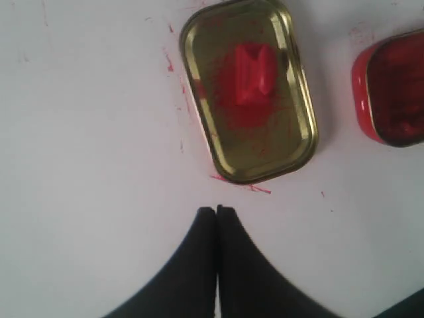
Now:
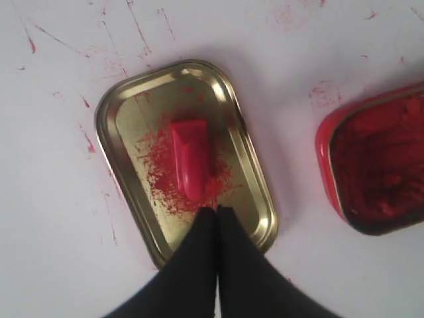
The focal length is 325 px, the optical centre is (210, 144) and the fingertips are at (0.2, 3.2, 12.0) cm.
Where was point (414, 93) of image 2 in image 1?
out of view
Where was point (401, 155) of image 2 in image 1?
[420, 87]
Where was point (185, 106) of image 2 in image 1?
[249, 36]
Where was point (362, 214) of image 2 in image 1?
[388, 132]
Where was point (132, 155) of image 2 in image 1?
[203, 75]
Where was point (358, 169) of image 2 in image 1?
[386, 95]
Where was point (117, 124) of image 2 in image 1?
[195, 46]
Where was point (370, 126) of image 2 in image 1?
[399, 58]
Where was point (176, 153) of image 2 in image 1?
[240, 72]
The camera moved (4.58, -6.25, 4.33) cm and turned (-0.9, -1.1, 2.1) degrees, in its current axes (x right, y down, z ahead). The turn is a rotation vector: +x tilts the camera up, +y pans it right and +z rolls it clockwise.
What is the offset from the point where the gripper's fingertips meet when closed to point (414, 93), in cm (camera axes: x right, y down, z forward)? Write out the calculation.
Same point in image 1: out of view, so can't triangulate
Estimated depth: about 20.2 cm
Right of the camera: about 12.5 cm
Down from the camera: about -3.1 cm
From the fingertips = (right, down, depth) - fingertips = (12.5, -3.1, 20.2) - (0.2, 3.2, 12.0) = (12.3, -6.3, 8.2) cm
Would closing now pinch that exact spot? no
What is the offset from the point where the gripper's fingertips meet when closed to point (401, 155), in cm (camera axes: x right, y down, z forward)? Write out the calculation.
Same point in image 1: (420, 87)
Lens distortion: small
With the camera's turn undone = (420, 87) rotated by (0.9, 1.1, -2.1) degrees = (427, 73)
Disparity in y = 73 - 155 = -82 px
Pixels from centre = 73 - 144 = -71 px
Depth = (focal length * move down - pixels from centre * move ahead) / disparity = (325 * (-6.25) - (-71) * 4.33) / (-82) = (-2031.25 - (-307.43)) / (-82) = -1723.82 / (-82) = 21.0 cm
Right of the camera: about 12.1 cm
Down from the camera: about 0.7 cm
From the fingertips = (right, down, depth) - fingertips = (12.1, 0.7, 21.0) - (0.2, 3.2, 12.0) = (11.9, -2.5, 9.0) cm
Would closing now pinch that exact spot? no
